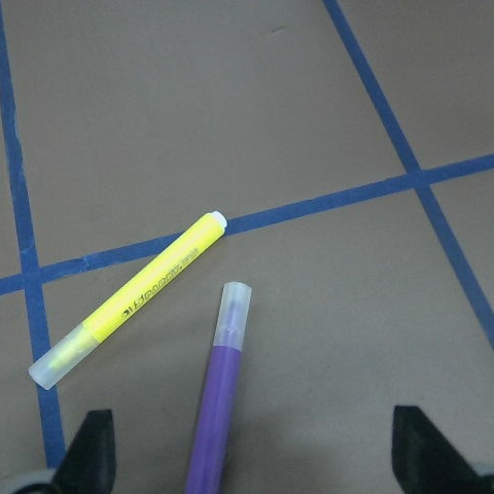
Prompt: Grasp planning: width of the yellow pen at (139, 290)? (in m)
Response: approx. 0.015 metres

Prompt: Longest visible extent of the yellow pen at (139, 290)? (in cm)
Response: approx. 13.2 centimetres

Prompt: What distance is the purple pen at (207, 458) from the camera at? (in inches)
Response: approx. 8.9 inches

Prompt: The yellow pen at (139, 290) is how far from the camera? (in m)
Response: approx. 0.253 metres

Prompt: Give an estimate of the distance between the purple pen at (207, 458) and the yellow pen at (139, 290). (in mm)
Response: approx. 90 millimetres

